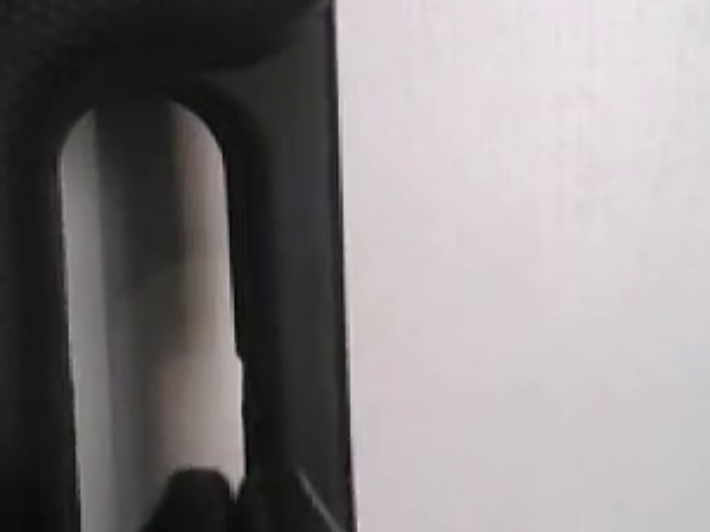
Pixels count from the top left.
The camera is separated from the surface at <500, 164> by 0.196 m.
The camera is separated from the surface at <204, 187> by 0.182 m.
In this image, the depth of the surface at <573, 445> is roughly 0.204 m.
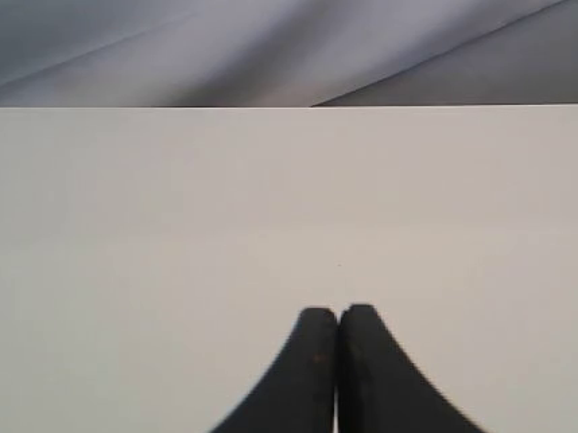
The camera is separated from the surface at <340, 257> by 0.458 m.
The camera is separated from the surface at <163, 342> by 0.396 m.
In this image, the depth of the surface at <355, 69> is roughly 0.920 m.
